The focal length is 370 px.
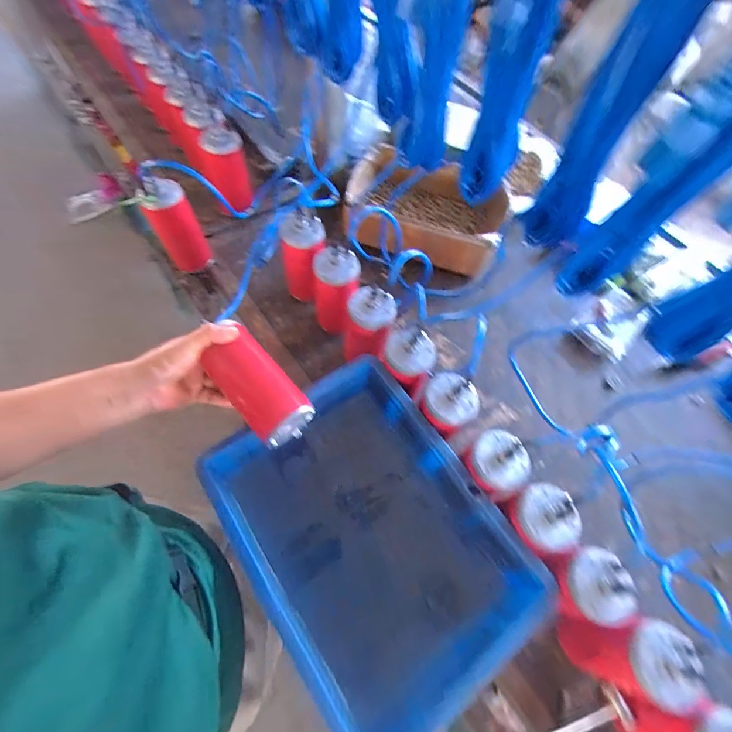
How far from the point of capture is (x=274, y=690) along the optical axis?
111.0 centimetres

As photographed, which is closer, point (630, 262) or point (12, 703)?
point (12, 703)

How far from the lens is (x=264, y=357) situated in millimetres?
493

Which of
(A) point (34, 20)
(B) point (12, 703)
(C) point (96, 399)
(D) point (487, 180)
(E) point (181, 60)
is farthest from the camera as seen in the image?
(A) point (34, 20)

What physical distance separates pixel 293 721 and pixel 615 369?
1.286m

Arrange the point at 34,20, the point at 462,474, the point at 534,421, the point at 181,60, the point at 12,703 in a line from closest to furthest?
the point at 12,703, the point at 462,474, the point at 534,421, the point at 181,60, the point at 34,20

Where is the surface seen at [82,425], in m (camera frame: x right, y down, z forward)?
(-0.311, 0.065, 0.408)

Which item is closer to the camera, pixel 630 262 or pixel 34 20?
pixel 630 262

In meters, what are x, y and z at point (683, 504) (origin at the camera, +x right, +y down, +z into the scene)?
(0.542, 0.237, 0.637)

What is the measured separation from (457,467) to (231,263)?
2.089 ft

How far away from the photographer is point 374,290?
580mm

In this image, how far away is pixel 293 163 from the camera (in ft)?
3.055

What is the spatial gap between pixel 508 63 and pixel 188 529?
646 mm

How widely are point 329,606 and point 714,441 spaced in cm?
74.6

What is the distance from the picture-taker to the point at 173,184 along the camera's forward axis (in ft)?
2.166

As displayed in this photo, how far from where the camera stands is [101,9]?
3.313ft

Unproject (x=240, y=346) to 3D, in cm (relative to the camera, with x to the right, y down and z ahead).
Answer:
(-16.0, -2.4, 47.5)

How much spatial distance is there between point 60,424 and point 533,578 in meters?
0.577

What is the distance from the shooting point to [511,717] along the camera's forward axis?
49.5 centimetres

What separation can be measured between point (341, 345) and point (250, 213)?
332 mm

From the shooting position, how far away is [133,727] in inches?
9.27

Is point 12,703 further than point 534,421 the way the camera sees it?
No

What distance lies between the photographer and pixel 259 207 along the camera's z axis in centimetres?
77.0
